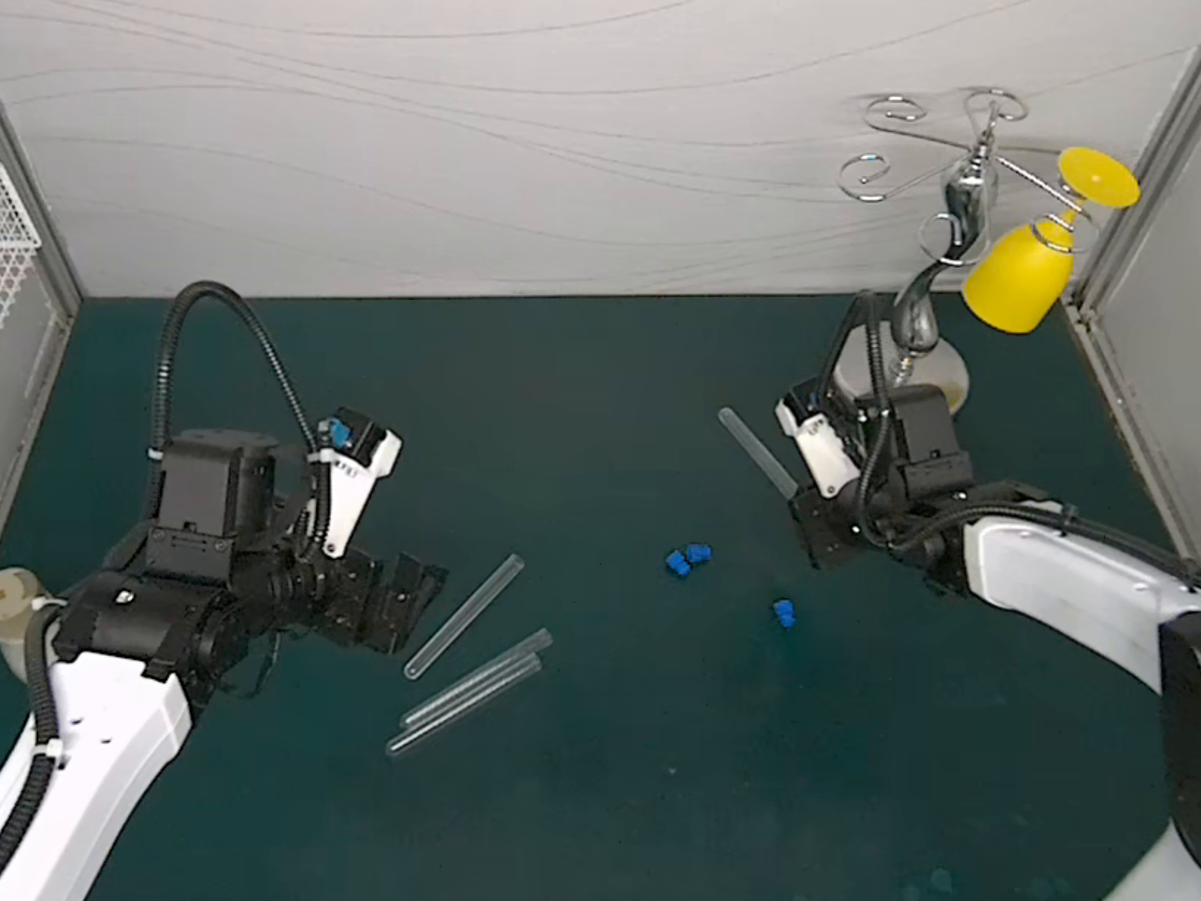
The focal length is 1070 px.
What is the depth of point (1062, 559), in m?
0.610
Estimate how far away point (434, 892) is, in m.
0.832
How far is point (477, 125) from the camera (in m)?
1.102
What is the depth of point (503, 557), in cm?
100.0
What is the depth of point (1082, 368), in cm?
119.8
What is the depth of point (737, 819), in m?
0.867
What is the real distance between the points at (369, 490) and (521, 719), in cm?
30.9
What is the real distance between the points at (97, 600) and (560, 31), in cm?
67.6
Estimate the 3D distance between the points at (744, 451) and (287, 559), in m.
0.496
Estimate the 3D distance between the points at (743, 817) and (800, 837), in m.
0.047
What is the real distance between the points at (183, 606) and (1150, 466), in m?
1.017
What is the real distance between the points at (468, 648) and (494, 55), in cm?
55.5
